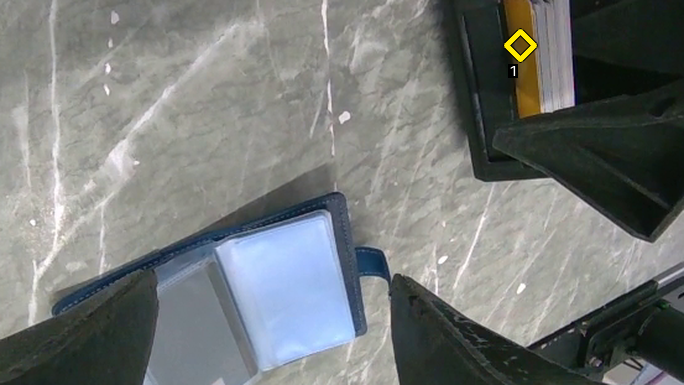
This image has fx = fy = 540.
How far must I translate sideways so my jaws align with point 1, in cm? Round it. Right 12 cm
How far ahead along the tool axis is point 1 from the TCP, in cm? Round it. About 16 cm
